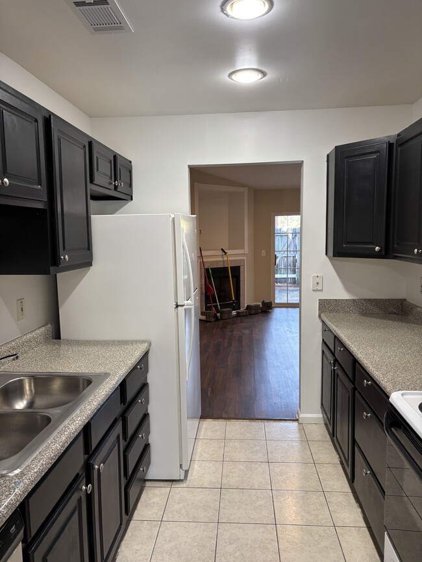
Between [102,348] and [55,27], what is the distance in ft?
5.24

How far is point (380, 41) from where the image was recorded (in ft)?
6.49

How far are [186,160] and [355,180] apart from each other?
49.8 inches

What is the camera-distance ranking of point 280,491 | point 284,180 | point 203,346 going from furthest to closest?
1. point 284,180
2. point 203,346
3. point 280,491

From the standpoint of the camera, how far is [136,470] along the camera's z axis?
7.26ft

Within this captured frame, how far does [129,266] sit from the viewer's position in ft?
8.03

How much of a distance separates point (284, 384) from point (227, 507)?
77.7 inches

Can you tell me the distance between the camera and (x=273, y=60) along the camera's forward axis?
7.17 feet

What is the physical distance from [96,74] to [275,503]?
2653 mm

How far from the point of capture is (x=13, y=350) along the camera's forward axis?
2205 millimetres

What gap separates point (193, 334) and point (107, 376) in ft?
3.53

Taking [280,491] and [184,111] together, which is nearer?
[280,491]

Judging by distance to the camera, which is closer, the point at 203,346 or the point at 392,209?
the point at 392,209

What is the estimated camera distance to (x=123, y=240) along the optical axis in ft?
7.98

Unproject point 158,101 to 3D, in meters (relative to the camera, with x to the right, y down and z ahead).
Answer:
(-0.36, -1.24, 2.82)

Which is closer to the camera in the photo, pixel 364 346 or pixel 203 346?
pixel 364 346

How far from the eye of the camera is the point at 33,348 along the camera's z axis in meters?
2.40

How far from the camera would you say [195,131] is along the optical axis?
124 inches

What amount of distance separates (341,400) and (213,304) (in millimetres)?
5385

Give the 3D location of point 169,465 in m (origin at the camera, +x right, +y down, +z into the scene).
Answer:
(-0.26, 1.15, 2.55)

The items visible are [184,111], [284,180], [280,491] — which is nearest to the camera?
[280,491]

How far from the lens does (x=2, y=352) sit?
212cm

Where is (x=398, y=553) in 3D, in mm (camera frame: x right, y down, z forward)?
(702, 1021, 1532)
